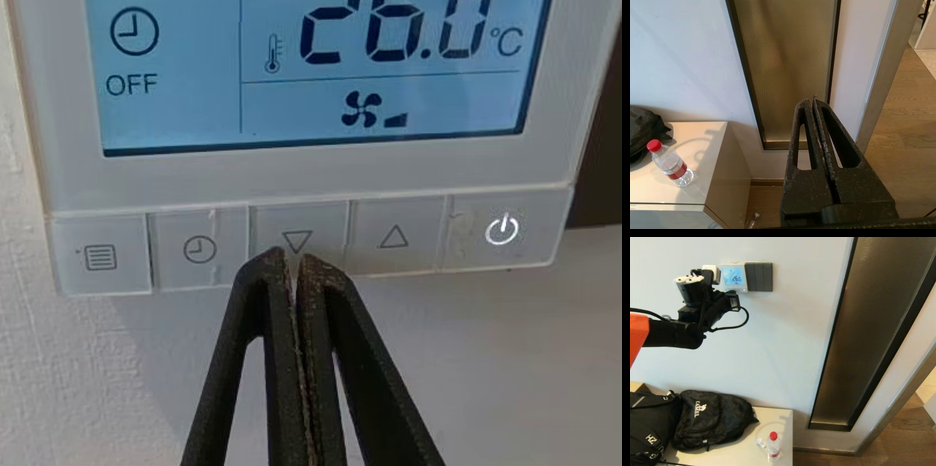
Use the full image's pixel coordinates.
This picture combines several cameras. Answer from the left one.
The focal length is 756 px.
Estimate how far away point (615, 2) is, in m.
0.101
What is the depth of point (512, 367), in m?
0.157
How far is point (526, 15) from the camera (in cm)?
10.2
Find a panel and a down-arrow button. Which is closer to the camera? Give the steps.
Panel: at (34, 46), depth ≈ 9.9 cm
Down-arrow button: at (298, 234), depth ≈ 12.0 cm
Compare the depths: 9.9 < 12.0
Answer: panel
